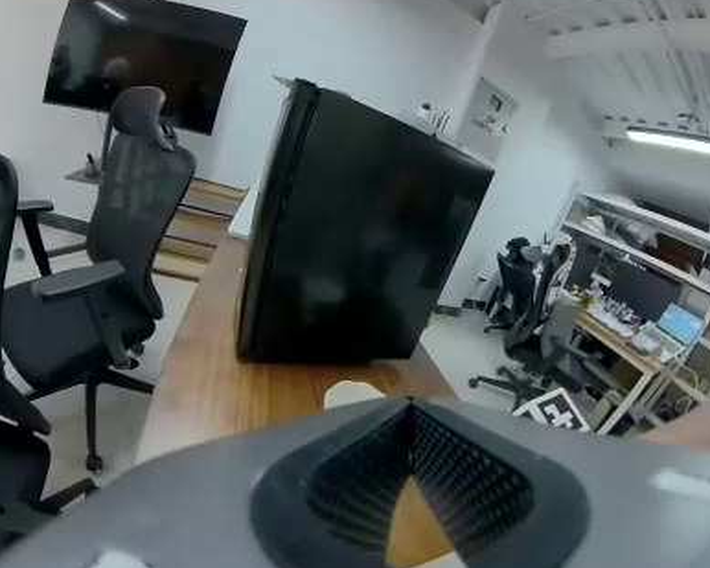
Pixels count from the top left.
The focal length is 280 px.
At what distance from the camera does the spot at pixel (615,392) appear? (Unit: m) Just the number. 1.62
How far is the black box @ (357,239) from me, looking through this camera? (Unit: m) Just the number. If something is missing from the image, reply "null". 0.45
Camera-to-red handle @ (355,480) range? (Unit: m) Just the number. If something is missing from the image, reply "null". null
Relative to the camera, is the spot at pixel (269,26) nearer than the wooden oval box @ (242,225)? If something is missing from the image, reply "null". null
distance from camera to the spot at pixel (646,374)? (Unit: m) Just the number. 1.12
